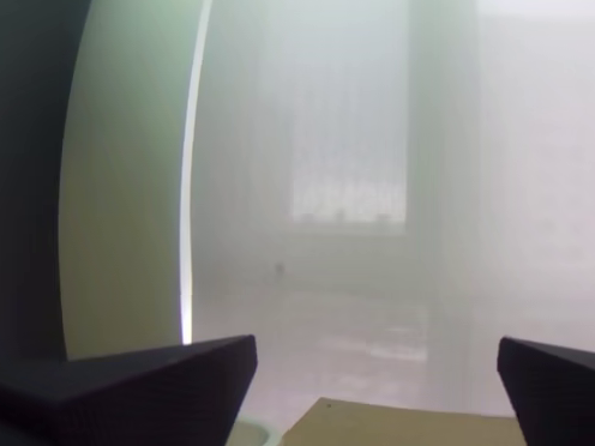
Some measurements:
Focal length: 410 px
Input: What's the camera depth reading for the point at column 364, row 348? Tell me briefly.
Output: Roughly 70.0 cm from the viewpoint.
Input: Between the point at column 175, row 415 and the point at column 190, row 173, which is at greater depth? Tell me briefly.
Output: The point at column 190, row 173 is the farther one.
Input: The point at column 485, row 357 is how far from the camera? Tell me briefly.
Output: Around 61.0 cm.
